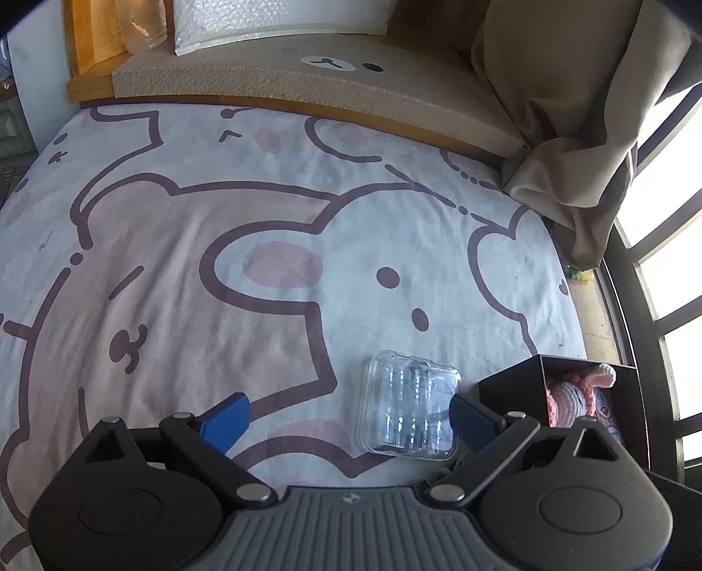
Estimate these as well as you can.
<question>what depth is the open black box at pixel (x=511, y=384) at
I need it in cm. Digits only.</question>
<answer>21.8</answer>
<question>For the point at (x=181, y=431) and the pink knitted toy at pixel (x=579, y=395), whose distance to the camera is larger?</question>
<answer>pink knitted toy at pixel (x=579, y=395)</answer>
<question>In this picture, how far from the camera is the cartoon-bear bedsheet at pixel (x=176, y=246)? I need it in cm. Digits only.</question>
<answer>22.9</answer>
<question>depth of the point at (x=105, y=118) relative to the point at (x=444, y=441), how much more
I need it in cm. Digits only.</question>
<answer>5.4</answer>
